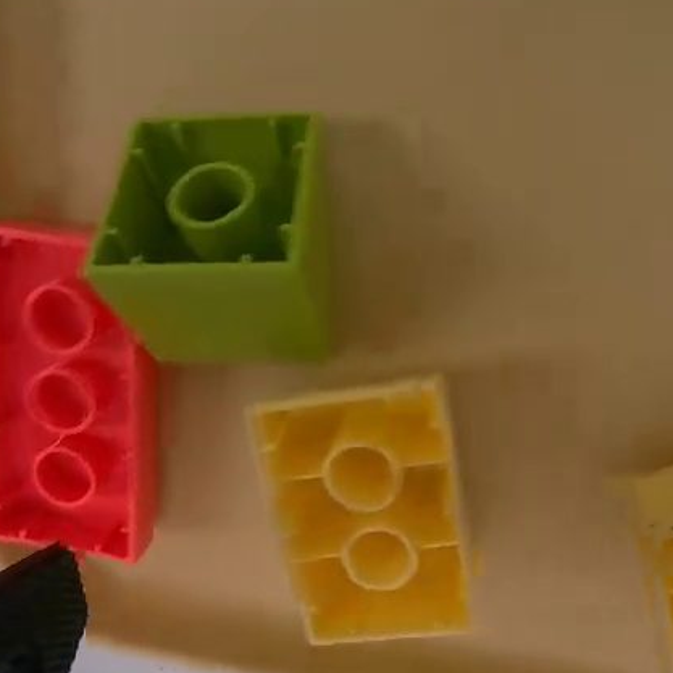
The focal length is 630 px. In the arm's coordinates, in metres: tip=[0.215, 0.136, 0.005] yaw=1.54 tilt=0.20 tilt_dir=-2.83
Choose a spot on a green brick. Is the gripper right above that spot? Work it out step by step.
Green brick: pixel (217, 238)
Where the gripper would land: (392, 520)
Gap right in the image ≈ -0.028 m
Gap up in the image ≈ 0.049 m
Image right, in the arm's axes = (cos(yaw), sin(yaw)) = (cos(1.54), sin(1.54)) = (0.031, 1.000)
Image up, in the arm's axes = (-sin(yaw), cos(yaw)) = (-1.000, 0.031)
Move = gap right × image right + gap up × image up = -0.028 × (0.031, 1.000) + 0.049 × (-1.000, 0.031) = (-0.050, -0.026) m
New position = tip + move = (0.215, 0.136) + (-0.050, -0.026) = (0.165, 0.110) m
Distance to move = √((-0.050)² + (-0.026)²) = 0.056 m
Lined up (within 0.02 m)? 0.056 ≥ 0.02, so no
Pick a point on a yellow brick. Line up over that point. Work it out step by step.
Yellow brick: pixel (362, 515)
Where the gripper would land: (392, 520)
Gap right in the image ≈ -0.006 m
Gap up in the image ≈ -0.001 m
Image right, in the arm's axes = (cos(yaw), sin(yaw)) = (cos(1.54), sin(1.54)) = (0.031, 1.000)
Image up, in the arm's axes = (-sin(yaw), cos(yaw)) = (-1.000, 0.031)
Move = gap right × image right + gap up × image up = -0.006 × (0.031, 1.000) + (-0.001) × (-1.000, 0.031) = (0.001, -0.006) m
New position = tip + move = (0.215, 0.136) + (0.001, -0.006) = (0.216, 0.130) m
Distance to move = √(0.001² + (-0.006)²) = 0.006 m
Already lined up (within 0.02 m)? 0.006 < 0.02, so yes
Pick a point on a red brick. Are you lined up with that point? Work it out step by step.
Red brick: pixel (58, 399)
Where the gripper would land: (392, 520)
Gap right in the image ≈ -0.068 m
Gap up in the image ≈ 0.015 m
Image right, in the arm's axes = (cos(yaw), sin(yaw)) = (cos(1.54), sin(1.54)) = (0.031, 1.000)
Image up, in the arm's axes = (-sin(yaw), cos(yaw)) = (-1.000, 0.031)
Move = gap right × image right + gap up × image up = -0.068 × (0.031, 1.000) + 0.015 × (-1.000, 0.031) = (-0.017, -0.068) m
New position = tip + move = (0.215, 0.136) + (-0.017, -0.068) = (0.198, 0.068) m
Distance to move = √((-0.017)² + (-0.068)²) = 0.070 m
Lined up (within 0.02 m)? 0.070 ≥ 0.02, so no
